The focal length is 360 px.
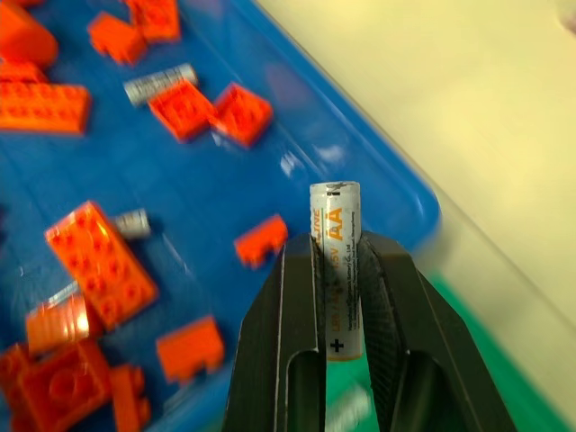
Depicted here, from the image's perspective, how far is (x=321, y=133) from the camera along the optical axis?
0.222 metres

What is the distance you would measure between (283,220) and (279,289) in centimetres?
13.7

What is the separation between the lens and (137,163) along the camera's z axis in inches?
8.80

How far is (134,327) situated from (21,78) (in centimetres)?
17.7

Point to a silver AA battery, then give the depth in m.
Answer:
[336, 279], 0.092 m

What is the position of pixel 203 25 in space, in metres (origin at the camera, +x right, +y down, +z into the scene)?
(-0.060, -0.140, 0.259)

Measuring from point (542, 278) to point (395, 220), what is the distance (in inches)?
4.48

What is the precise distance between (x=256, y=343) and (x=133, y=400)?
0.469ft

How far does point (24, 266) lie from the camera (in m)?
0.198

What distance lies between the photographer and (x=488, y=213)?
23.7 centimetres

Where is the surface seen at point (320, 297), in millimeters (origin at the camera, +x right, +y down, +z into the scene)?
(7, 16, 68)

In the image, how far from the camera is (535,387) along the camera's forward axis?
19.8cm

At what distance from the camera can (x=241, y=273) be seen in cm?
20.5

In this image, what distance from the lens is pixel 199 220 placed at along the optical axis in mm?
214

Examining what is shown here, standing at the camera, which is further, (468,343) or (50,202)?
(50,202)

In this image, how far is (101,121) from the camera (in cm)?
23.2

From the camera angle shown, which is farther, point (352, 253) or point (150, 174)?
point (150, 174)

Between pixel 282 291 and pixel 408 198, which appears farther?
pixel 408 198
